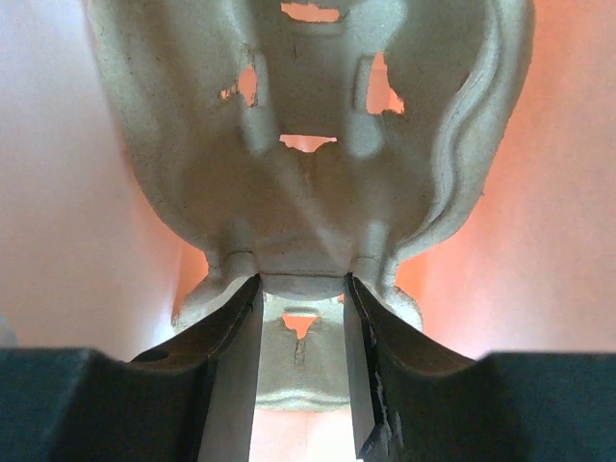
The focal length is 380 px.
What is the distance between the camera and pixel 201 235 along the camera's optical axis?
0.141 metres

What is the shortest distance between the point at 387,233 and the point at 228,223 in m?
0.059

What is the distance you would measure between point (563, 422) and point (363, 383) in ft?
0.218

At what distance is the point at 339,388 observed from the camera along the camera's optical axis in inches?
6.28

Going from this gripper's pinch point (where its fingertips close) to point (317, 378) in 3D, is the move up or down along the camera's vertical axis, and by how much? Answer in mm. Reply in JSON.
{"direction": "down", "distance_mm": 41}

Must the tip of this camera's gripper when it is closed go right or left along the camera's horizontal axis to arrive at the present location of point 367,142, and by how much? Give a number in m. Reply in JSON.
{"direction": "right", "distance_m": 0.023}

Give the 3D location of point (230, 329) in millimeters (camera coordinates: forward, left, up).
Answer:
(92, 19, -23)

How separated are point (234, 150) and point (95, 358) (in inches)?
4.25

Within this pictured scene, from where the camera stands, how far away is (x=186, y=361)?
6.9cm

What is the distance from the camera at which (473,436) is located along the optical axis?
40 mm

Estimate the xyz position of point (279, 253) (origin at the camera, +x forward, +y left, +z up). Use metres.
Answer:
(0.141, 0.011, -0.007)

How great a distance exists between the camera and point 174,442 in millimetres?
56

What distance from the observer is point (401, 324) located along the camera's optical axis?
9.5 cm

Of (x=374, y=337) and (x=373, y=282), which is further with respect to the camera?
(x=373, y=282)

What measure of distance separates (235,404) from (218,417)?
17mm

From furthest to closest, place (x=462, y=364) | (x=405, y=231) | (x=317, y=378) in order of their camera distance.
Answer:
(x=317, y=378), (x=405, y=231), (x=462, y=364)

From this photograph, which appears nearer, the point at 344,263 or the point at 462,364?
the point at 462,364

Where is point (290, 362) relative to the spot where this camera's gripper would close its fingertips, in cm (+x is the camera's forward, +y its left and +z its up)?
(0.8, 0.6, -3.4)

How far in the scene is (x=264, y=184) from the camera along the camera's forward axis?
0.458 feet

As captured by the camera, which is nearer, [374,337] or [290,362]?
[374,337]

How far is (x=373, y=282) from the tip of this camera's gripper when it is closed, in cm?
2.7

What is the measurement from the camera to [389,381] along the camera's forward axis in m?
0.065

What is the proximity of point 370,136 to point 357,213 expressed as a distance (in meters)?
0.028

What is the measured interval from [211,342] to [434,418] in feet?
0.165

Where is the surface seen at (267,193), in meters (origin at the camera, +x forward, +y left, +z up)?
(0.140, 0.015, 0.015)

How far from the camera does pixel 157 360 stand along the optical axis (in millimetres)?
69

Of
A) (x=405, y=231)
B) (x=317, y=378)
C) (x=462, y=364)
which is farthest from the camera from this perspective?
(x=317, y=378)
